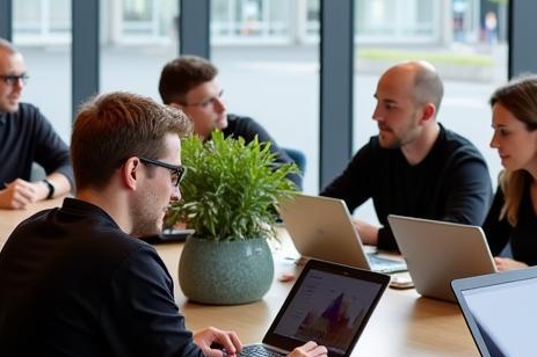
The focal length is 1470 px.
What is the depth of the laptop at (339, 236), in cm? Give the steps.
Endpoints: (281, 199), (404, 270)
True size ≈ 39.3 cm
Size in pixels = √((404 - 281)² + (270 - 199)²) = 142 px
Depth = focal length · true size / size in pixels = 1470 · 39.3 / 142 = 406.8 cm
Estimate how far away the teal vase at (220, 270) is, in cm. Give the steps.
Endpoints: (178, 270), (274, 270)
True size ≈ 24.7 cm
Size in pixels = 274 - 178 = 96 px
Depth = focal length · true size / size in pixels = 1470 · 24.7 / 96 = 378.2 cm
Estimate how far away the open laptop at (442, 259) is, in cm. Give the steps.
Endpoints: (390, 218), (496, 272)
True size ≈ 30.6 cm
Size in pixels = √((496 - 390)² + (272 - 218)²) = 119 px
Depth = focal length · true size / size in pixels = 1470 · 30.6 / 119 = 378.0 cm
